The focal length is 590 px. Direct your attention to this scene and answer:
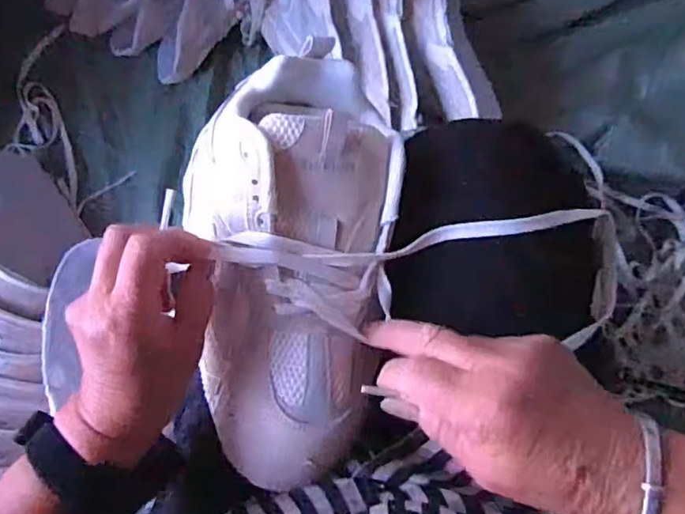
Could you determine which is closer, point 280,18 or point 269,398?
point 269,398

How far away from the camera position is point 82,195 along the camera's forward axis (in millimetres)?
762

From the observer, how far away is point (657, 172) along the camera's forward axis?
736 mm

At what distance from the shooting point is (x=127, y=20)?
0.722 meters

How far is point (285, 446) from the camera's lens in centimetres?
35.0

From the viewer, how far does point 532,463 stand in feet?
0.917

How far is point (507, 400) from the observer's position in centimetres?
27.6

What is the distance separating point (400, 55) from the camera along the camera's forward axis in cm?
63.4

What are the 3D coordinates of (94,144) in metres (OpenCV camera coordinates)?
(-0.341, -0.154, 0.772)

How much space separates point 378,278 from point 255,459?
0.132m

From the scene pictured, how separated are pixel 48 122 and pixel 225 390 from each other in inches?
23.17

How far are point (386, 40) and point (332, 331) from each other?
1.311ft

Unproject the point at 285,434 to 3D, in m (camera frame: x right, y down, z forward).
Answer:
(-0.035, 0.105, 0.349)

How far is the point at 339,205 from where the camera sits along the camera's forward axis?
335 mm

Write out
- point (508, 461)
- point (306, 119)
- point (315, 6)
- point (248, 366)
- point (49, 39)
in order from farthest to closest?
point (49, 39), point (315, 6), point (248, 366), point (306, 119), point (508, 461)

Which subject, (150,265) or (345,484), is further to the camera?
(345,484)

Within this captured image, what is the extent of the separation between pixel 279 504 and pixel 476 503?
0.367 ft

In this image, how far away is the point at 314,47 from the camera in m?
0.353

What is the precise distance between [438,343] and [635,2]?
0.641m

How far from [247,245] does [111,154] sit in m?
0.528

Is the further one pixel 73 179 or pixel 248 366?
pixel 73 179

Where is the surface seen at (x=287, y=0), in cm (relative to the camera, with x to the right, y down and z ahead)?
(-6.4, -28.7, 65.5)

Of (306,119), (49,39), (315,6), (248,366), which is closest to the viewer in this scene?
(306,119)
